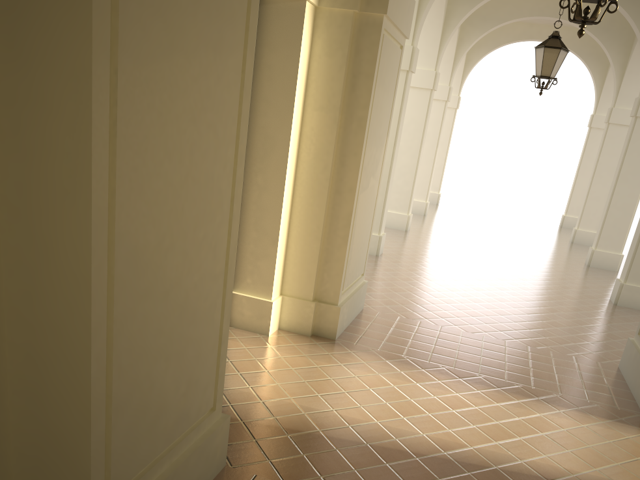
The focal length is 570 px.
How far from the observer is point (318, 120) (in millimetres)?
6488

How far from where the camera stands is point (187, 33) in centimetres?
276

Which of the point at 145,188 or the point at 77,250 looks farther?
the point at 145,188

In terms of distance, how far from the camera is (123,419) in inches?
107

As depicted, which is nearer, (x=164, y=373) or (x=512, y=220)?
(x=164, y=373)

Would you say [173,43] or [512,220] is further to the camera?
[512,220]

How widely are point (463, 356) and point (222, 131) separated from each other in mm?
4787

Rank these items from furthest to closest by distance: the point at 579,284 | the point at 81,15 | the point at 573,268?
the point at 573,268 → the point at 579,284 → the point at 81,15

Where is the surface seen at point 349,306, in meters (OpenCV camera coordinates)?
(0.39, 0.86, 7.30)

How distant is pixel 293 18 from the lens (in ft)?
20.0

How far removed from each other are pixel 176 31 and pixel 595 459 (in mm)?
4735

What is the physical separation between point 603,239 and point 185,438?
13350 mm

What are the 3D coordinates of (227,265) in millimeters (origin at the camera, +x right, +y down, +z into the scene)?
(-581, 164, 3604)

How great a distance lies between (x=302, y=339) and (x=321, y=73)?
2.96m

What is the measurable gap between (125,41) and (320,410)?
143 inches

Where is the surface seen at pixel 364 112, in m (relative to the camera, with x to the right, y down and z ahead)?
(0.48, -1.36, 6.42)

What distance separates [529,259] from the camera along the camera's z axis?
14019 mm

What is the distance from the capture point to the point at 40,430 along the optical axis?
2.57 meters

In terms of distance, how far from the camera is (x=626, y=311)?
1029 centimetres

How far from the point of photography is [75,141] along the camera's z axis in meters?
2.25

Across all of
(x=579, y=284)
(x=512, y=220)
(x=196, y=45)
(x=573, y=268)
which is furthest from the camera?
(x=512, y=220)

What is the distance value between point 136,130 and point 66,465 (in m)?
1.56

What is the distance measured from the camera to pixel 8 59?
2.28 metres
